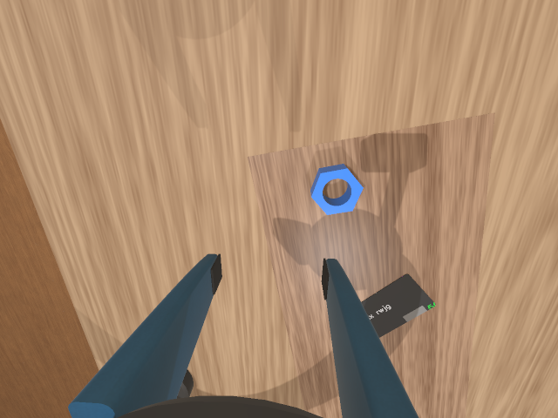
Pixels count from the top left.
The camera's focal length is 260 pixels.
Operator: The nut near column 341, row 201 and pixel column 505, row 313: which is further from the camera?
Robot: pixel column 505, row 313
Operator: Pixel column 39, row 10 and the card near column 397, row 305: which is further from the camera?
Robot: the card near column 397, row 305
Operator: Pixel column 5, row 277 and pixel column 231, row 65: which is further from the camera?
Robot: pixel column 5, row 277
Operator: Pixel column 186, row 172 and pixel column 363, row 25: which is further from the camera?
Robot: pixel column 186, row 172
